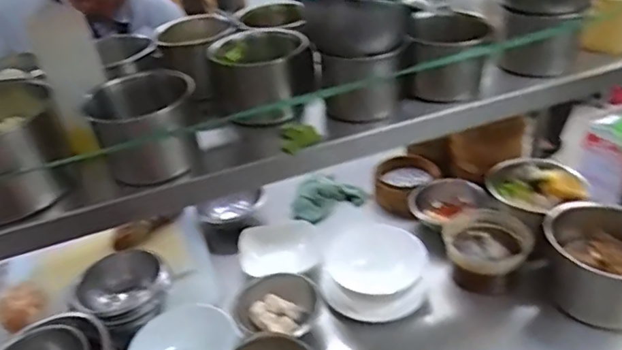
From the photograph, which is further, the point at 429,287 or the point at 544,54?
the point at 429,287

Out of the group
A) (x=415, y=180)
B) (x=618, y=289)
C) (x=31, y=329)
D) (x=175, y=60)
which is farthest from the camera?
(x=415, y=180)

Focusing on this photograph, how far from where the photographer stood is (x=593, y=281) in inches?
35.83

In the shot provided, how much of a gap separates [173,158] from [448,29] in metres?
0.384

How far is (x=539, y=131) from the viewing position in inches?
90.03

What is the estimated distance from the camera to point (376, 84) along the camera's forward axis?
0.645 m

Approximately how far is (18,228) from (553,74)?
2.301ft

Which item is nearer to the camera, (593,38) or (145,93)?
(145,93)

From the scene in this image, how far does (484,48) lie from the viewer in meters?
0.667

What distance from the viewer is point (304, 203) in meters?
1.167

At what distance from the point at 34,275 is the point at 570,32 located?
3.372 ft

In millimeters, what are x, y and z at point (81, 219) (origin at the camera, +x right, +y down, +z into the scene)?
(-253, 49, 598)

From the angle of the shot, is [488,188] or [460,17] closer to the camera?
[460,17]

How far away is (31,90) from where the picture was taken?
0.624m

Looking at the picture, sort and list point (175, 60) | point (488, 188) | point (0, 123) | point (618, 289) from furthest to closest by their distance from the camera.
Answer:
point (488, 188)
point (618, 289)
point (175, 60)
point (0, 123)

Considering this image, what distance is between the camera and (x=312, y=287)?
0.926m

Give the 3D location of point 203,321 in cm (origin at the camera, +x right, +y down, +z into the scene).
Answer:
(-17.4, 23.6, 87.6)

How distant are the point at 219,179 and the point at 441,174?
2.167 ft

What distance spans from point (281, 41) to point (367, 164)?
0.597 metres

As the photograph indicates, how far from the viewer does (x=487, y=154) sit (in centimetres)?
111.7

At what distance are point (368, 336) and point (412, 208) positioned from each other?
0.304 metres

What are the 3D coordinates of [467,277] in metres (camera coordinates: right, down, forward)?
(0.273, 0.179, 0.949)

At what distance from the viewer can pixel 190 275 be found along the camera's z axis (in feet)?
3.383
